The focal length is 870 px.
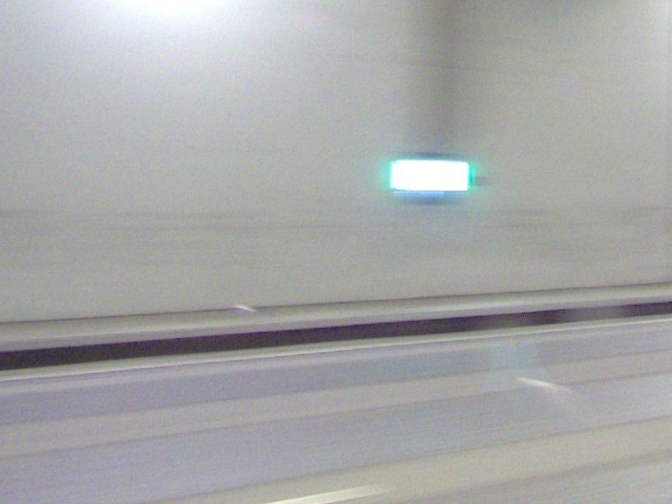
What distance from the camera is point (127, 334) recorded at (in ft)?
25.7

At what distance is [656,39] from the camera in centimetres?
1111

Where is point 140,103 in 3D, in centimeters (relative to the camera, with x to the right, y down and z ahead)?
(-184, -137, 848)

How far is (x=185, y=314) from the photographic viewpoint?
342 inches

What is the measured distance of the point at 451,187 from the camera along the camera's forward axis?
996cm

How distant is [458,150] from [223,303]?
316 cm

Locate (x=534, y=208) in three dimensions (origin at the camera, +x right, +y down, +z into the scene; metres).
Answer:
(2.42, -0.50, 10.43)

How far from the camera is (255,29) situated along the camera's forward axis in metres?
8.85

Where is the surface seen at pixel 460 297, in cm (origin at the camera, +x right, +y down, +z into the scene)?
(142, 49, 981)

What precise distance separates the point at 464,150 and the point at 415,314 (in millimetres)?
2281

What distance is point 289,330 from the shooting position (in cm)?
826

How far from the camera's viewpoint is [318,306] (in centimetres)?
922

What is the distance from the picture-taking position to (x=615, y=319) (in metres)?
9.24

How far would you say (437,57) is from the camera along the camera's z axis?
384 inches

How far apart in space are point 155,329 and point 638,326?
15.5ft

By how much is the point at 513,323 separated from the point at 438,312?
0.78 metres
